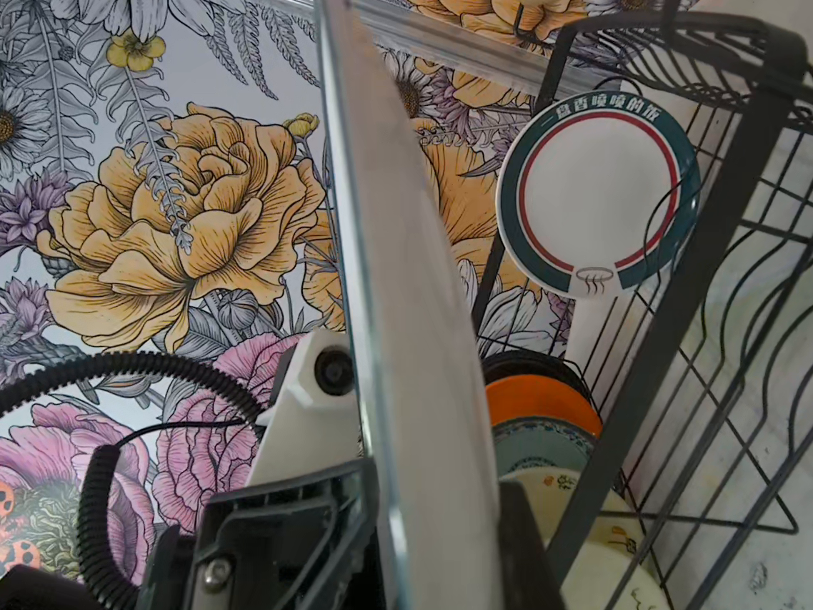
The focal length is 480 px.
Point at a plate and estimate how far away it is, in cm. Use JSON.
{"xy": [597, 192], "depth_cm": 43.1}
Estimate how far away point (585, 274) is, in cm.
45.4
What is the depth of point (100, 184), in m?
0.628
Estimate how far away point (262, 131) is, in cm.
67.0
